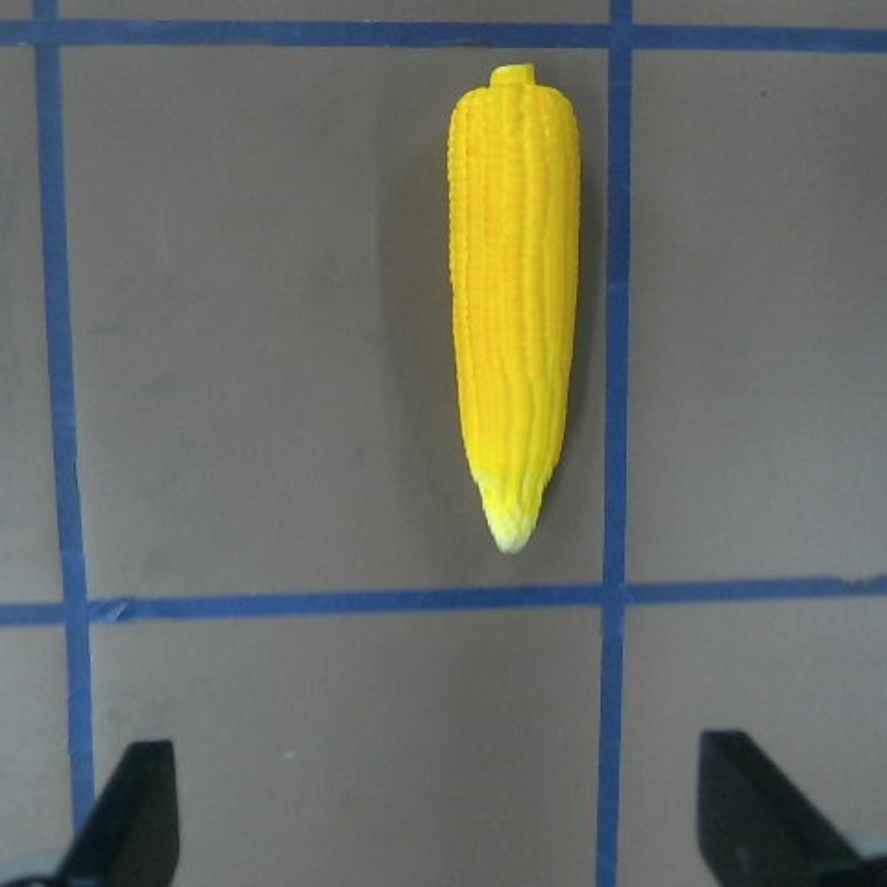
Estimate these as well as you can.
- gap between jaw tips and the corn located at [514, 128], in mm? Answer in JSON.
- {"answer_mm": 236}
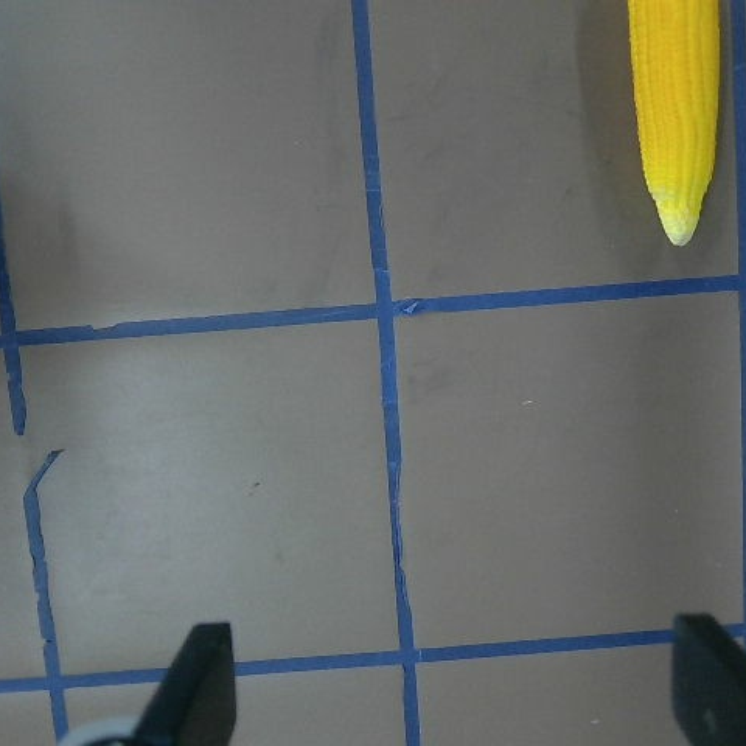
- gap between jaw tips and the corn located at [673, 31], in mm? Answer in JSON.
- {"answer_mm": 382}
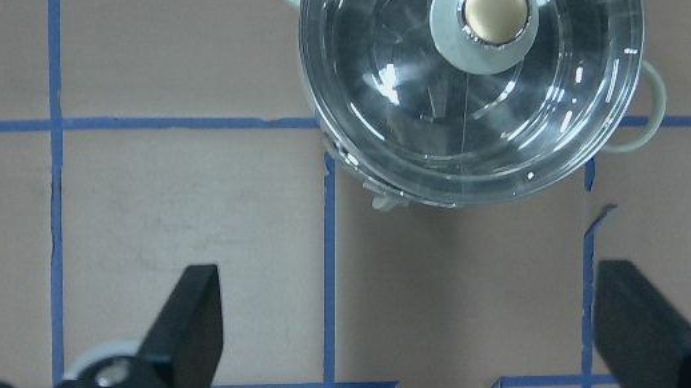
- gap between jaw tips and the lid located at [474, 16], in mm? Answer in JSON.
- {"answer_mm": 242}
